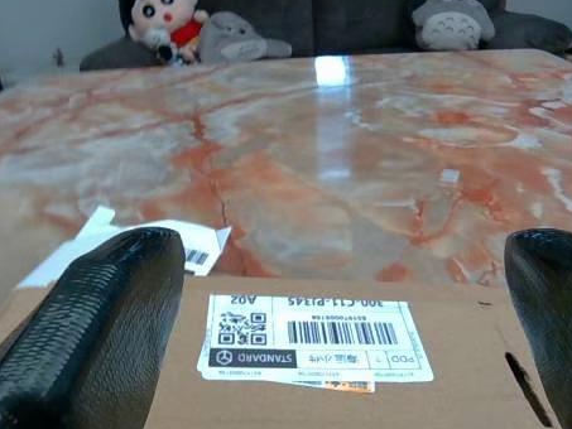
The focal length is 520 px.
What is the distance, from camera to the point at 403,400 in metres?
0.20

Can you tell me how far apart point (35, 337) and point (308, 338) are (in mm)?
170

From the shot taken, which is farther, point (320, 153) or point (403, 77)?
point (403, 77)

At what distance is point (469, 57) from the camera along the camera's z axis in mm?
804

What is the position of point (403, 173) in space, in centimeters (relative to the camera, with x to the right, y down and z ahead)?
(10.0, -3.5, 43.0)

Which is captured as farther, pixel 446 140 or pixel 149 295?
pixel 446 140

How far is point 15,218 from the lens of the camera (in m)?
0.41

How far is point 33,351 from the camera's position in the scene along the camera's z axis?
0.201 ft

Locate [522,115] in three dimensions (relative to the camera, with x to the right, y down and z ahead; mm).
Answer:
(256, -108, 542)

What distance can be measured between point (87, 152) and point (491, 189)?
0.39 m

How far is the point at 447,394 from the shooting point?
202 mm

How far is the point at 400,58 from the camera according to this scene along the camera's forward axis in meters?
0.82

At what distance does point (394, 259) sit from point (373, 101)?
33.6 cm

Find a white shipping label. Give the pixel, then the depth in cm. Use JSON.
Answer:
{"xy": [316, 337], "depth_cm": 22.4}

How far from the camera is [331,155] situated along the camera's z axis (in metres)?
0.47

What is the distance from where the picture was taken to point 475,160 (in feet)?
1.45

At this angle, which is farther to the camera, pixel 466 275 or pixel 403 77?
pixel 403 77

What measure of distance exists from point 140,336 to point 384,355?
0.524ft
